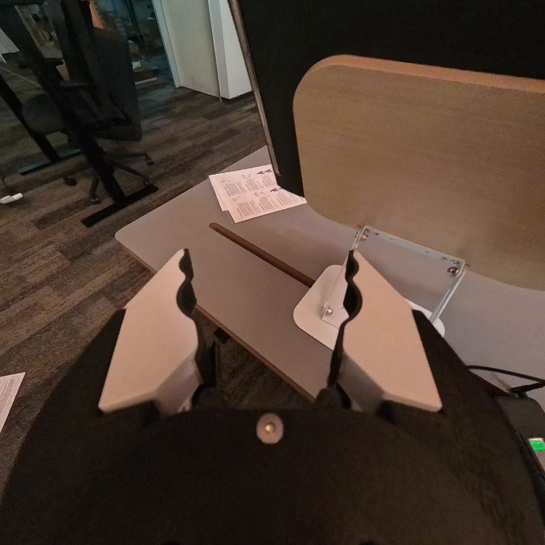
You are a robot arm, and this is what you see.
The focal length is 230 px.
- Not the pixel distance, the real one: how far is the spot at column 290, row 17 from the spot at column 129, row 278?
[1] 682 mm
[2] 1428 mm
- [2] 1428 mm
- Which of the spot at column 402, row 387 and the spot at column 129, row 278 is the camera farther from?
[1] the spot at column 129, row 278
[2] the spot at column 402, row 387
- [1] the spot at column 129, row 278
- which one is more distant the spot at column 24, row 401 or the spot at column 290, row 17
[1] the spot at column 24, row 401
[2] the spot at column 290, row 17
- [1] the spot at column 24, row 401
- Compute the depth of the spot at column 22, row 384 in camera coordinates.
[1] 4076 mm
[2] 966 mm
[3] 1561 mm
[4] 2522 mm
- [2] 966 mm
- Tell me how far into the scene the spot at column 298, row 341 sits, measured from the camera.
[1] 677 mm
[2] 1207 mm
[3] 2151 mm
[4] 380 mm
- [4] 380 mm
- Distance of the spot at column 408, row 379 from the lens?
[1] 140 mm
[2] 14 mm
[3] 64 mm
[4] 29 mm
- [3] 64 mm
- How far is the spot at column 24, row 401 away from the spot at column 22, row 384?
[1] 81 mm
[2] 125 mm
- [1] 81 mm
